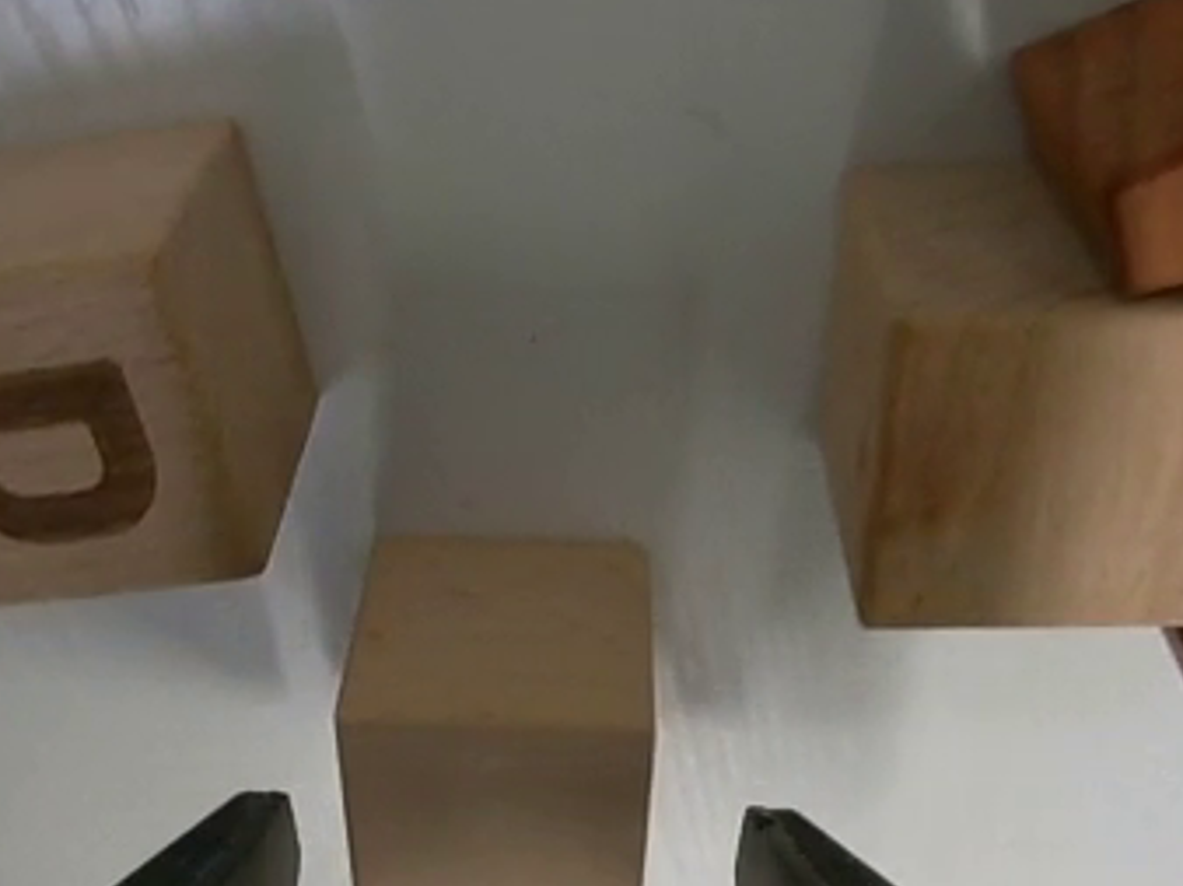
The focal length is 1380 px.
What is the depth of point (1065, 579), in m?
0.112
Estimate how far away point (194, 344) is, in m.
0.105
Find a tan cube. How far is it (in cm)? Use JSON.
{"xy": [57, 341], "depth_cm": 10.2}
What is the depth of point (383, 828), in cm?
13.5
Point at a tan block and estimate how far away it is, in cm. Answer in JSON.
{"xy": [1044, 446], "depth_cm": 10.4}
